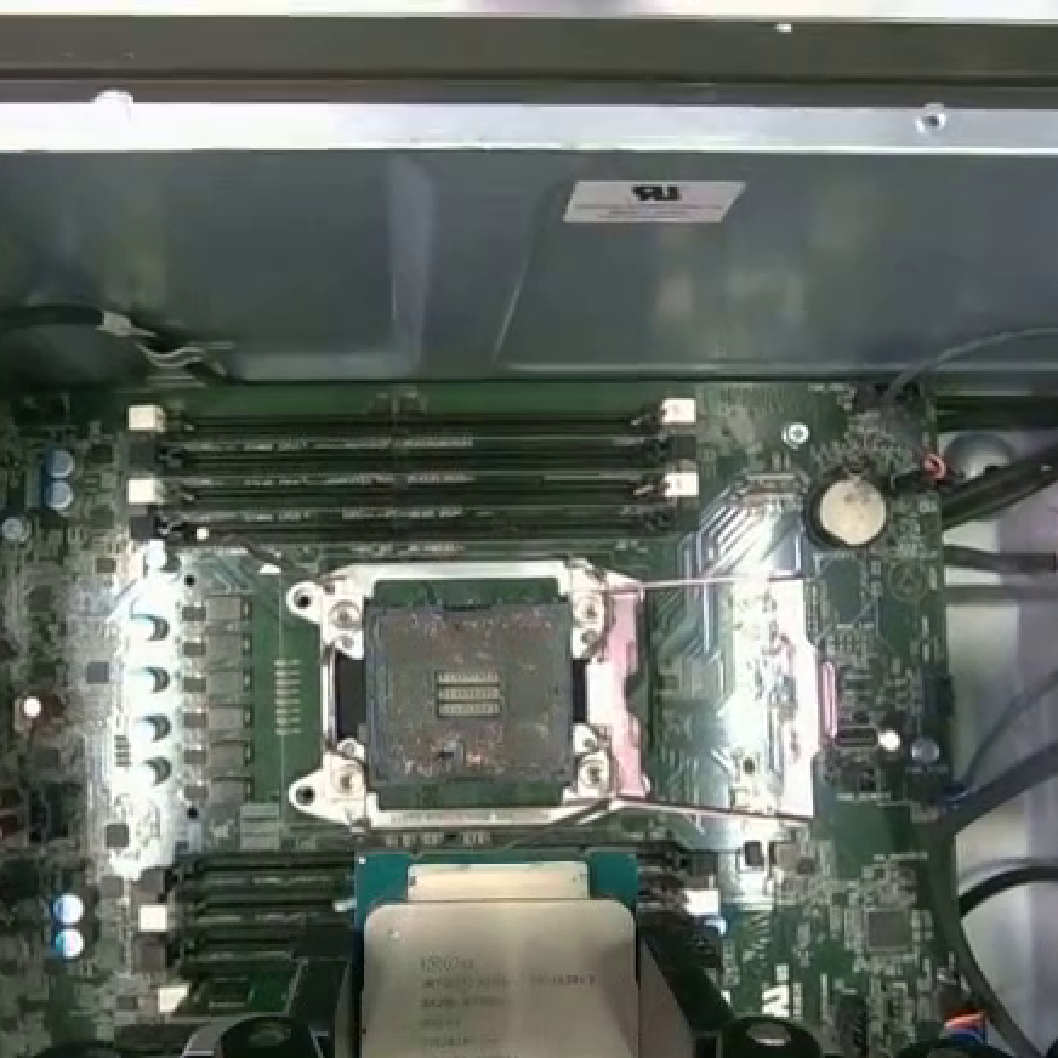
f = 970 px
Depth from the camera, the open socket as reference: is the cpu farther or closer?
Answer: Closer.
Is the open socket less than 15 centimeters wide from edge to edge? Reply YES or NO.
Answer: YES.
In the image, to move the cpu to the open socket, is the direction down or up?
Answer: Up.
